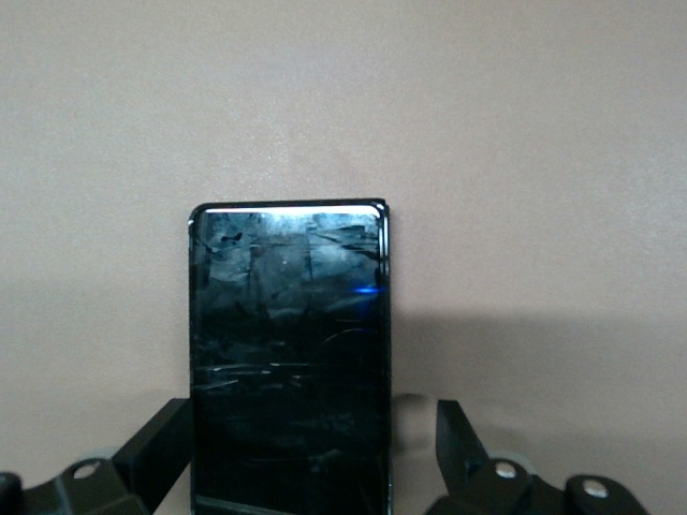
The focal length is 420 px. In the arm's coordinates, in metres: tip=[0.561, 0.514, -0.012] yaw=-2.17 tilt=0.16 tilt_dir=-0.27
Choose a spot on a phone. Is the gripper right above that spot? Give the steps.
Phone: pixel (292, 349)
Going straight down, the gripper lands at: (318, 410)
Error right in the image ~ -0.006 m
Error up in the image ~ 0.028 m
Image right, in the arm's axes = (cos(yaw), sin(yaw)) = (cos(-2.17), sin(-2.17)) = (-0.564, -0.826)
Image up, in the arm's axes = (-sin(yaw), cos(yaw)) = (0.826, -0.564)
Move = error right * image right + error up * image up = -0.006 * (-0.564, -0.826) + 0.028 * (0.826, -0.564) = (0.027, -0.011) m
New position = tip + move = (0.561, 0.514) + (0.027, -0.011) = (0.588, 0.503) m
Distance to move = sqrt(0.027**2 + (-0.011)**2) = 0.029 m
Lined up (within 0.02 m)? 0.029 >= 0.02, so no
